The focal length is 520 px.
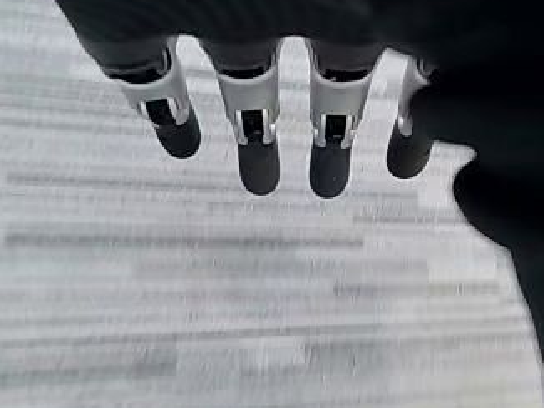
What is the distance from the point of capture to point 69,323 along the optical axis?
0.517 m

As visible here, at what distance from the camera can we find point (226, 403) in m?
0.517

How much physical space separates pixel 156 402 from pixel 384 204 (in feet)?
1.078

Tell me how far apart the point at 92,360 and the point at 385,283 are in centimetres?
32.0

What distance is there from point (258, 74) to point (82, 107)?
18.60 inches

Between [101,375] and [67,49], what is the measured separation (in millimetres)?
341

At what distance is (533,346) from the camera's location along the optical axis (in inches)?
24.40

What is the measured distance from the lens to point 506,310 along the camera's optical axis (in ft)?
2.034

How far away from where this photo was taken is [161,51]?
0.129 metres

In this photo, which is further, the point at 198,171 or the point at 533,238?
the point at 198,171

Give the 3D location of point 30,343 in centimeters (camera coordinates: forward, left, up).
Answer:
(50.6, 22.9, -13.5)

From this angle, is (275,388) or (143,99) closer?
(143,99)

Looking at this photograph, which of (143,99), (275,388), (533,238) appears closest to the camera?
(533,238)

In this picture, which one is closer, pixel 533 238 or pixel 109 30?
pixel 533 238

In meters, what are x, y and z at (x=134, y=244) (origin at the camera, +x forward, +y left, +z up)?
(0.546, 0.140, -0.043)

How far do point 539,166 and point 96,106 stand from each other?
56.7cm

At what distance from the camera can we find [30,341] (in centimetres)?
50.7

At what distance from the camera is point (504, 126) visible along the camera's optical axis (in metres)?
0.060

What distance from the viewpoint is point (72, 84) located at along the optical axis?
22.66 inches

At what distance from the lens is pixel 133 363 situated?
20.28 inches

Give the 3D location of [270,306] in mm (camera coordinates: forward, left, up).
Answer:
(548, 1, -110)

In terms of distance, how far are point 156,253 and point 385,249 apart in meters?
0.256

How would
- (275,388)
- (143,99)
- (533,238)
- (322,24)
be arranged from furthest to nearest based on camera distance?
(275,388) > (143,99) > (322,24) > (533,238)
